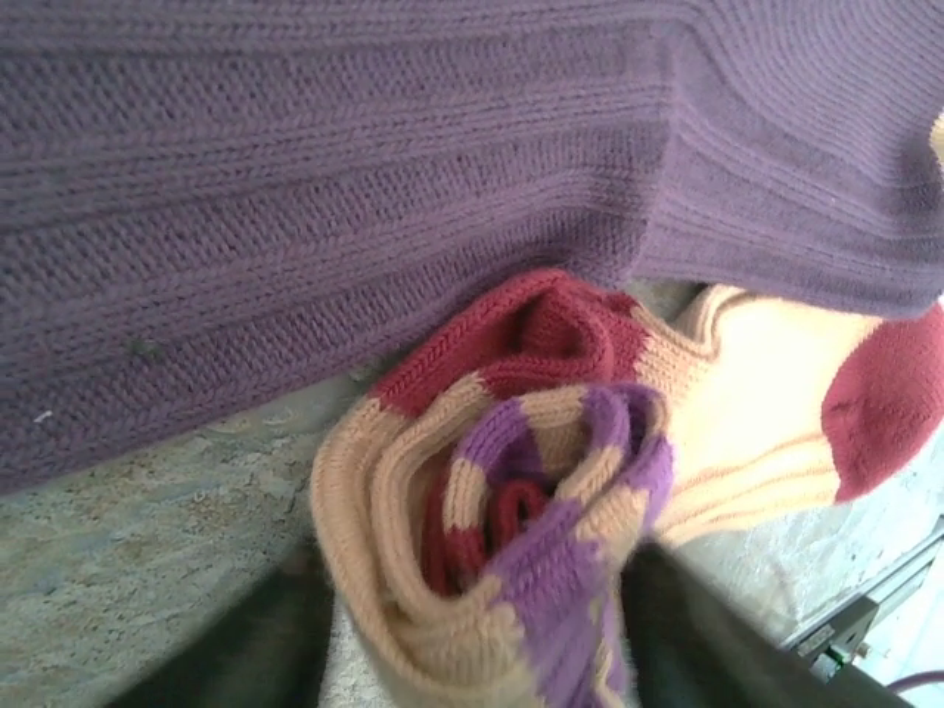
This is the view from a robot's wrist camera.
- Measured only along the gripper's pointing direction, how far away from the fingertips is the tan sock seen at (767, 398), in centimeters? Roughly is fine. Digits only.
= 7
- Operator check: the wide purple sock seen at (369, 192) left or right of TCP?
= left
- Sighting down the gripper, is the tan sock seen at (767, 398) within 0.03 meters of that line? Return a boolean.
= False
